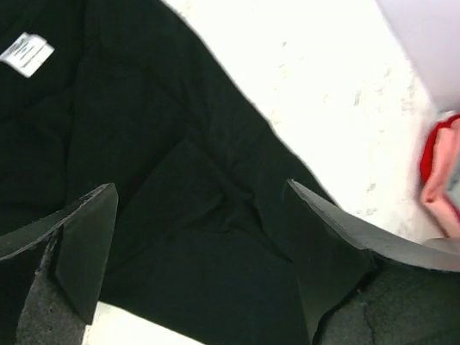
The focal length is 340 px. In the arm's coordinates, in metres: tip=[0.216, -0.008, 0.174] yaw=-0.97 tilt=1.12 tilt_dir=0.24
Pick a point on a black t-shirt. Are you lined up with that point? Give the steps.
Black t-shirt: at (131, 105)
Going straight down, the gripper lands at: (83, 192)
Gap right in the image: about 0.040 m
Gap up in the image: about 0.079 m
Image right, in the arm's axes = (cos(yaw), sin(yaw)) = (cos(-0.97), sin(-0.97)) = (0.565, -0.825)
Image up, in the arm's axes = (-sin(yaw), cos(yaw)) = (0.825, 0.565)
Move = gap right * image right + gap up * image up = 0.040 * (0.565, -0.825) + 0.079 * (0.825, 0.565) = (0.088, 0.012) m
Goal = tip + move = (0.216, -0.008) + (0.088, 0.012) = (0.304, 0.004) m
Distance to move = sqrt(0.088^2 + 0.012^2) = 0.089 m
Lined up (within 0.02 m)? 0.089 >= 0.02, so no
